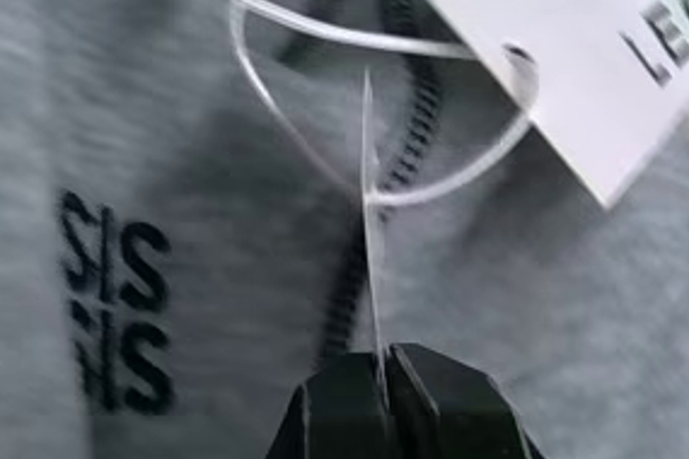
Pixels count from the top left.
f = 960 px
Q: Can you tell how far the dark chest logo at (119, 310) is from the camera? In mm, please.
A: Maybe 96 mm.
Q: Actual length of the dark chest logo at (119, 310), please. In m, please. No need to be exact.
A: Probably 0.02 m.
